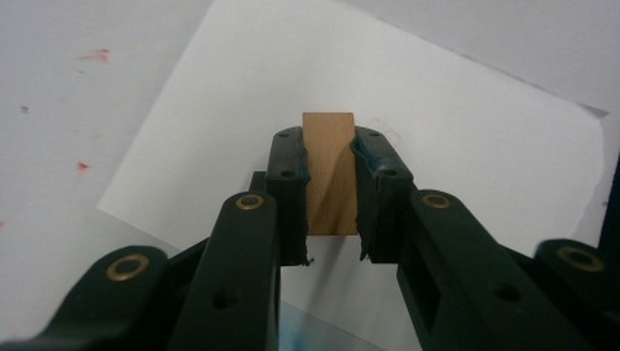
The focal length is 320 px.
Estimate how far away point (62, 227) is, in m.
0.113
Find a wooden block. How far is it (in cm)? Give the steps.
Position in the image: (328, 127)
Opposite edges: (328, 112), (331, 234)
Span in pixels = sqrt((331 - 328)**2 + (234 - 112)**2) = 122 px
Physical span ~ 3.9 cm
Depth = focal length * physical span / span in pixels = 320 * 3.9 / 122 = 10.2 cm
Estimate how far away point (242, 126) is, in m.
0.118
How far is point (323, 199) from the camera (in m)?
0.101
